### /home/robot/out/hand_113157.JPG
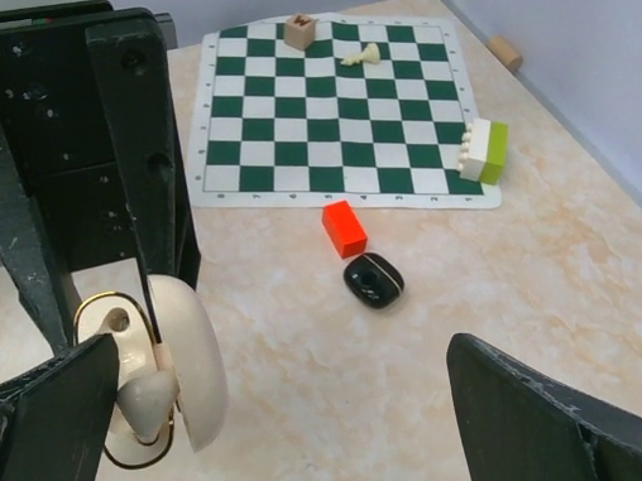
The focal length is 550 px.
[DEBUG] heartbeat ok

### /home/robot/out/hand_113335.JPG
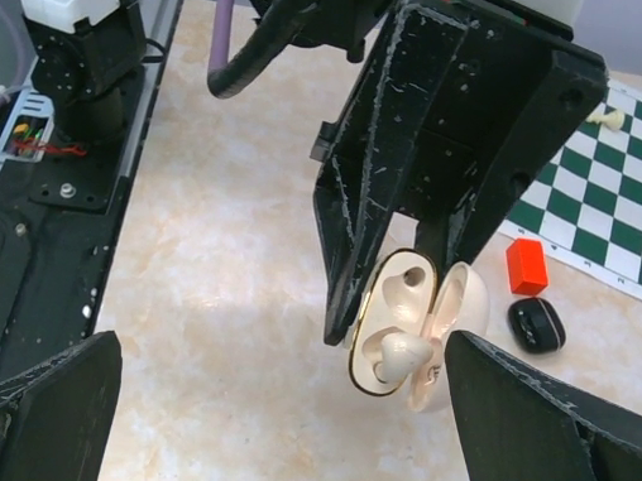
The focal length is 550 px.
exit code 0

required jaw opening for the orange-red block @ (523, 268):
3.6 centimetres
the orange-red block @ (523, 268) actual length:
5.6 centimetres
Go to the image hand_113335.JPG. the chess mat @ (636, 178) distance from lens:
63.5 centimetres
